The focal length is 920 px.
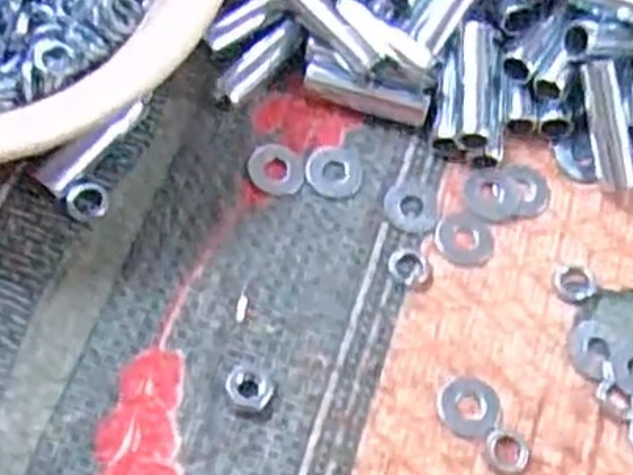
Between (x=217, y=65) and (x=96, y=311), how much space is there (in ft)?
0.303

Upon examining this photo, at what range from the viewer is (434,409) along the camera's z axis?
0.273 meters

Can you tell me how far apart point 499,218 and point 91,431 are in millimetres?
145

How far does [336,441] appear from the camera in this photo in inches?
10.41

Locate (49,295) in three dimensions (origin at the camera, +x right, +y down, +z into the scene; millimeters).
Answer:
(-79, 17, 271)

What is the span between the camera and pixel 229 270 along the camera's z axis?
283 millimetres

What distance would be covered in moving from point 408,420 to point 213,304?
0.222ft

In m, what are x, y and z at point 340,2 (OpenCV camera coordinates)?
(0.008, -0.078, 0.310)

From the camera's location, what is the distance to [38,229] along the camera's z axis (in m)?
0.278

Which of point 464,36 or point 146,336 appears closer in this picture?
point 146,336

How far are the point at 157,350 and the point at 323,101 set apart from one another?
103 mm

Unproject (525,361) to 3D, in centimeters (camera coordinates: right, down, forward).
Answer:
(6.4, 3.8, 28.3)

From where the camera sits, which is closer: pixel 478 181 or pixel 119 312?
pixel 119 312

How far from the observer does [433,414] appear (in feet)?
0.891

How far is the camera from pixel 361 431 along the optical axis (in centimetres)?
26.7

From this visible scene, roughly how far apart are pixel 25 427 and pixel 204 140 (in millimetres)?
107

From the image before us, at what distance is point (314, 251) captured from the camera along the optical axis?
0.953 feet

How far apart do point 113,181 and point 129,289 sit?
0.037m

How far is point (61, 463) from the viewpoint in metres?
0.247

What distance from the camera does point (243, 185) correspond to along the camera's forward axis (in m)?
0.297
